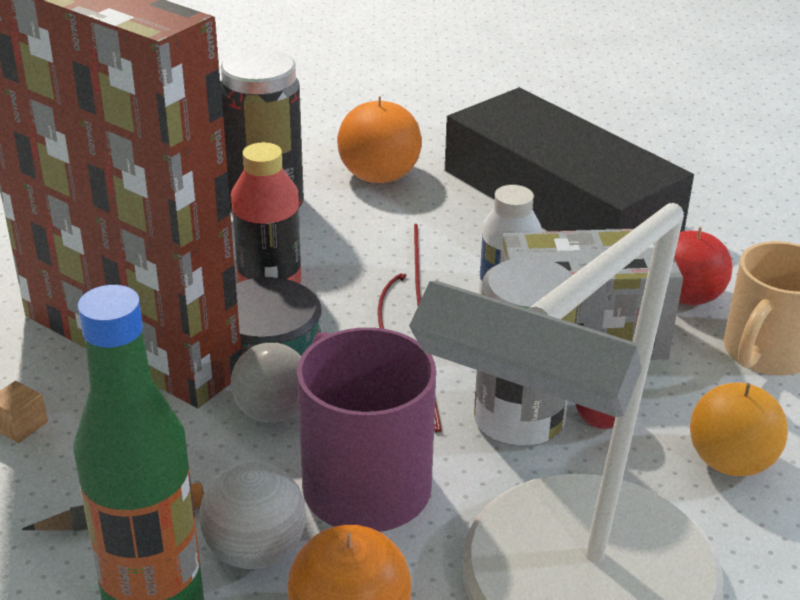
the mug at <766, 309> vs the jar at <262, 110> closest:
the mug
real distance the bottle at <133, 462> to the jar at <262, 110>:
46.4 centimetres
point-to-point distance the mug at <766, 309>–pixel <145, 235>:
44.5 centimetres
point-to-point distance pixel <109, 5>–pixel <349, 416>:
29.9 centimetres
